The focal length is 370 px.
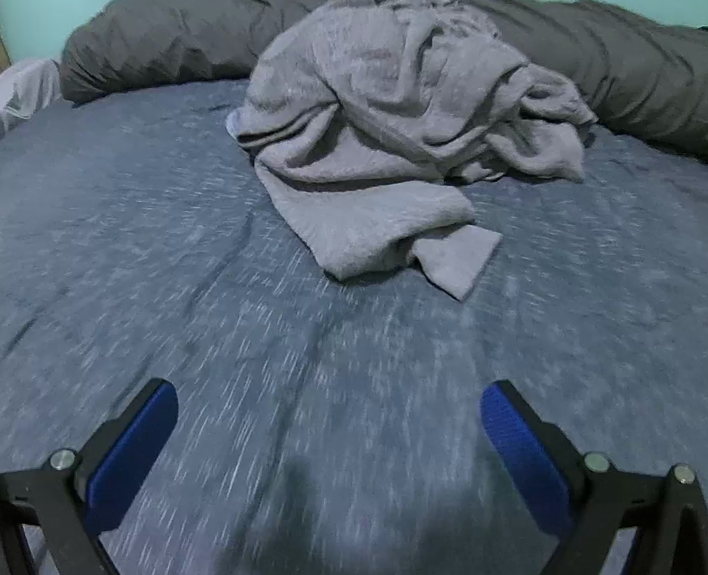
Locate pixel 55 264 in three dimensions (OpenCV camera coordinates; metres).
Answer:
(-0.296, -0.022, 0.276)

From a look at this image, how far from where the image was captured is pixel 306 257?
0.278m

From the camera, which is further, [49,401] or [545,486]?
[49,401]

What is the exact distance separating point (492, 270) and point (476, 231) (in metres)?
0.035

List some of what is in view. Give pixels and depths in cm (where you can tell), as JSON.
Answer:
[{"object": "dark bolster", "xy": [689, 67]}, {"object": "crumpled grey garment", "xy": [390, 120], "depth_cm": 31.3}]

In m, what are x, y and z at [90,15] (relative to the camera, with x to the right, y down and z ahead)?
(-0.790, -0.840, 0.663)

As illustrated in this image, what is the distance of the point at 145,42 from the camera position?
0.522m

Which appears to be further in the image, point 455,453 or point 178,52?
point 178,52

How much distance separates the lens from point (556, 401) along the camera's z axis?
191 millimetres

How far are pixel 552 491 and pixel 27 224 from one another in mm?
547

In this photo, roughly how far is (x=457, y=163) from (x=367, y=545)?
1.032 feet

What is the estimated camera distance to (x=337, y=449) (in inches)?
7.05

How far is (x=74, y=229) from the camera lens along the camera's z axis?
0.313 meters

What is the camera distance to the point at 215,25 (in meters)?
0.518

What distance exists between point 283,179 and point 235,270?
108 millimetres

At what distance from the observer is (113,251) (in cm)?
28.6

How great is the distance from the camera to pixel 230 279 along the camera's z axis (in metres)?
0.264

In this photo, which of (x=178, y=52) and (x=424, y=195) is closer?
(x=424, y=195)
